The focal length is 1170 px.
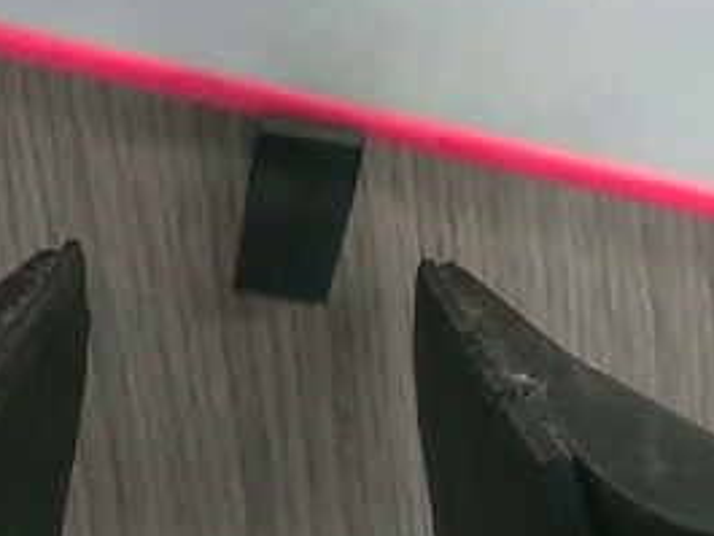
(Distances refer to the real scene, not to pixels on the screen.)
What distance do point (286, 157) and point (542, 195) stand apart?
0.129ft

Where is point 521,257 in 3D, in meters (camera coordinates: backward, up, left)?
(-0.178, 0.002, -0.024)

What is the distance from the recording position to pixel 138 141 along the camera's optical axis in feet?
0.565

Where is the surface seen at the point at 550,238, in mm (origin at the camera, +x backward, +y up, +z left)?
(-177, 5, -29)

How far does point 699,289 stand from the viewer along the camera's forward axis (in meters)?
0.179

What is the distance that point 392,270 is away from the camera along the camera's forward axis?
17.8cm

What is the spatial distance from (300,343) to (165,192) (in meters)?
0.031

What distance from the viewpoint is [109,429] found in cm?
18.3

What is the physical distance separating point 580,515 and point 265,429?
0.362 feet

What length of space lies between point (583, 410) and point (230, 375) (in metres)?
0.092

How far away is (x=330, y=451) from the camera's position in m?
0.184

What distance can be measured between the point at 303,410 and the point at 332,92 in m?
0.050

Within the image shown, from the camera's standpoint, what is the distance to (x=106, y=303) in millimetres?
178

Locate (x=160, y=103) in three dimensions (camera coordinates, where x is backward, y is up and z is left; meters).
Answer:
(-0.171, 0.025, 0.029)

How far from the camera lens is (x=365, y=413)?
0.601ft

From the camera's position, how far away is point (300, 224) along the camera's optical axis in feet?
0.547

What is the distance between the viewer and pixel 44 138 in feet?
0.563

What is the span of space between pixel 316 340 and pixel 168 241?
0.089ft
